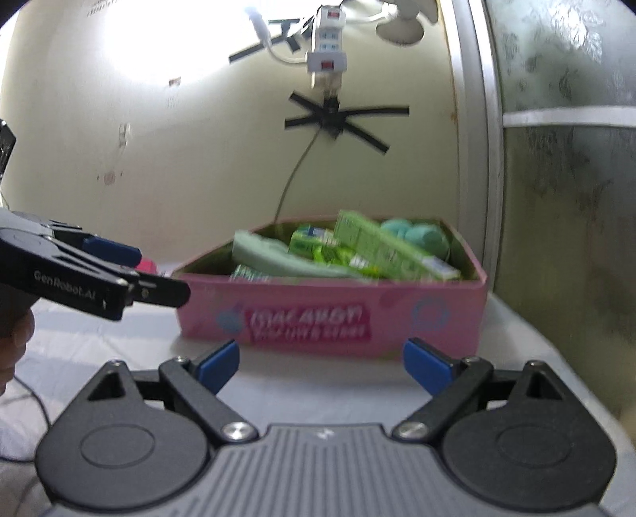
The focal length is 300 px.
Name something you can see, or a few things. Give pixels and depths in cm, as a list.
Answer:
- pink Macaron biscuit tin [457, 310]: 20.7 cm
- power strip [328, 56]: 40.0 cm
- green toothpaste box [394, 247]: 34.4 cm

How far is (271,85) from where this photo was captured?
1.563ft

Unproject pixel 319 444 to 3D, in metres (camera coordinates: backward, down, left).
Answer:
(-0.049, 0.032, 0.001)

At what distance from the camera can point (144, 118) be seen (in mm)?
484

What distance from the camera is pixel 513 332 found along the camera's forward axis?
24.8cm

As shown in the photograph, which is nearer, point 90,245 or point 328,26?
point 90,245

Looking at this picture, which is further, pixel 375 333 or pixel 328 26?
pixel 328 26

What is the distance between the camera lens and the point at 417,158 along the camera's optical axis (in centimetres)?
52.9

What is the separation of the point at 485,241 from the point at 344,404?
49.2 cm

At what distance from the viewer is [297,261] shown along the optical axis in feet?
1.021

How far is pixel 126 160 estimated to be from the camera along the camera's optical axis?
0.514 m

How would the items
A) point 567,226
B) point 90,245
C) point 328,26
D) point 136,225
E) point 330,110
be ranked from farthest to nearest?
point 136,225 > point 330,110 > point 328,26 > point 567,226 > point 90,245

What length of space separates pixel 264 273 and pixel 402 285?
0.564 ft

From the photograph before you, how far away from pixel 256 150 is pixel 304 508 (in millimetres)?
572

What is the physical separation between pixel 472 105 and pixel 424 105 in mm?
98

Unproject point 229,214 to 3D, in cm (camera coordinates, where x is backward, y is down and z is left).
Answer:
(-56.5, -12.0, 19.1)

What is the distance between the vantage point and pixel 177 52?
17.10 inches

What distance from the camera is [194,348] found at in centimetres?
27.4
